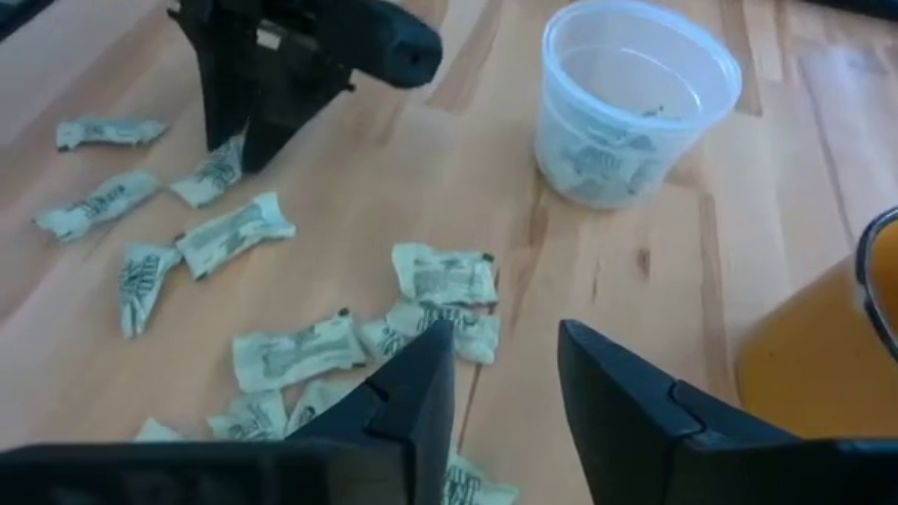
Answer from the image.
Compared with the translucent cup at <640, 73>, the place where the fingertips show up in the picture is lower.
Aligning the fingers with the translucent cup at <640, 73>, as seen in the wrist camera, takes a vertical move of 6.2 cm up.
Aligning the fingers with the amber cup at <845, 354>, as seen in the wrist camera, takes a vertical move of 4.0 cm down.
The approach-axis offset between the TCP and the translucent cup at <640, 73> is 22.7 cm.
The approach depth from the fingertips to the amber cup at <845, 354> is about 6.3 cm.
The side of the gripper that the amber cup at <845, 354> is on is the right.
